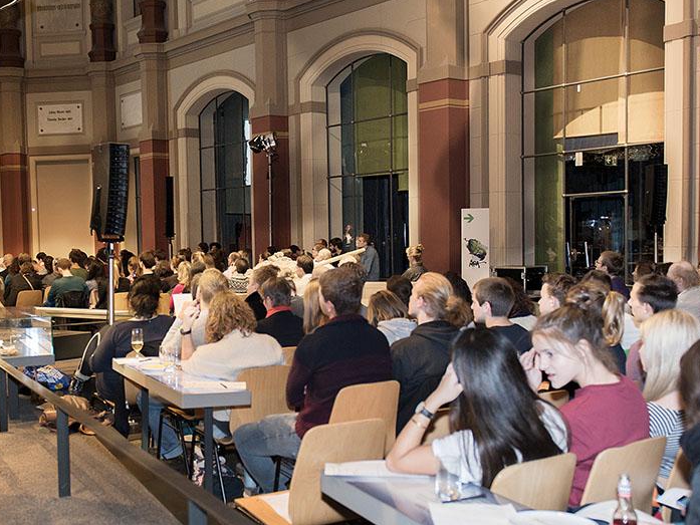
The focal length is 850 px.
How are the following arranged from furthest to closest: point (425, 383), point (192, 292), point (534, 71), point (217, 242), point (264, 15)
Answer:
point (217, 242)
point (264, 15)
point (534, 71)
point (192, 292)
point (425, 383)

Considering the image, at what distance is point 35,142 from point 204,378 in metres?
19.3

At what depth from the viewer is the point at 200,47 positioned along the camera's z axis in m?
19.4

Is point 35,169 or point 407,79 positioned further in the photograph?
point 35,169

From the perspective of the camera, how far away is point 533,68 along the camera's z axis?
1389 centimetres

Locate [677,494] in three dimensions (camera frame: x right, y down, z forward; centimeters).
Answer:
(122, 87, 330)

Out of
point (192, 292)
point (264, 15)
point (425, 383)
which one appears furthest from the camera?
point (264, 15)

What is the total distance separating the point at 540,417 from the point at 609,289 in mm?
3022

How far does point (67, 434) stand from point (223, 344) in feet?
3.59

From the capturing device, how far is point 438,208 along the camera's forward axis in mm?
14092

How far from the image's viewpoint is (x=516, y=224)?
548 inches

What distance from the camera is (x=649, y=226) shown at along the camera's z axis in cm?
1193

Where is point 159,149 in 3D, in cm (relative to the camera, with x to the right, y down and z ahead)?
(-466, -277, 2056)

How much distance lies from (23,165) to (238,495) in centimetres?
1914

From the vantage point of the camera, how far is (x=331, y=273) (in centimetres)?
507

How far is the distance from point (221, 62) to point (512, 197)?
806cm

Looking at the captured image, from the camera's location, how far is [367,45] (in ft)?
50.5

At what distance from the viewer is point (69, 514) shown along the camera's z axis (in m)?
4.44

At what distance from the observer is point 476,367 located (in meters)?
3.04

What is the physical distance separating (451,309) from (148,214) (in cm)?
1701

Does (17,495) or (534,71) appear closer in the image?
(17,495)

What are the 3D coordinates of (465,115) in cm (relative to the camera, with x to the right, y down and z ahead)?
(185, -237, 1397)

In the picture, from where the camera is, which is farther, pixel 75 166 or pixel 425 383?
pixel 75 166
